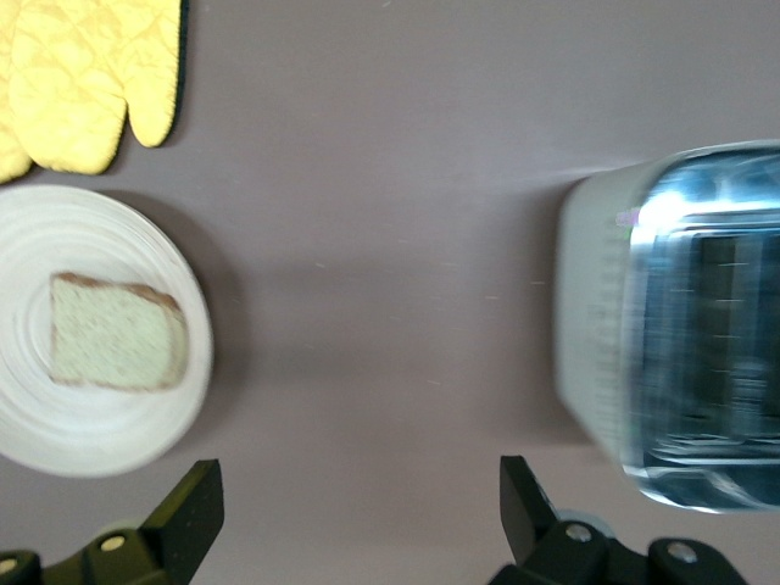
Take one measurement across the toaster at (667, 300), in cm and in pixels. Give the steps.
Real size ≈ 23.4 cm
Edges: (667, 157), (667, 502)
Size in pixels = 502 - 157 = 345 px
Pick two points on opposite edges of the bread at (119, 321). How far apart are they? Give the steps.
Real size ≈ 11.0 cm
Edges: (119, 388), (120, 284)
Size in pixels = sqrt((120 - 119)^2 + (388 - 284)^2) = 104 px
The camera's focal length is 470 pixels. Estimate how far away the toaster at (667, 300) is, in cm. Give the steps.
Depth = focal length * real size / size in pixels = 470 * 23.4 / 345 = 31.9 cm
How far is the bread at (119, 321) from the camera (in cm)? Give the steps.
Depth = focal length * real size / size in pixels = 470 * 11.0 / 104 = 49.7 cm
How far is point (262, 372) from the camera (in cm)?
51.5
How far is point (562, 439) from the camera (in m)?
0.510
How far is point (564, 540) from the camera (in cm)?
10.1
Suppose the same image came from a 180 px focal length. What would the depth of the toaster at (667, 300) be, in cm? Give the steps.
Depth = focal length * real size / size in pixels = 180 * 23.4 / 345 = 12.2 cm
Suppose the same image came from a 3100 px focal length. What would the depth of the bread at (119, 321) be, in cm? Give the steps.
Depth = focal length * real size / size in pixels = 3100 * 11.0 / 104 = 327.9 cm
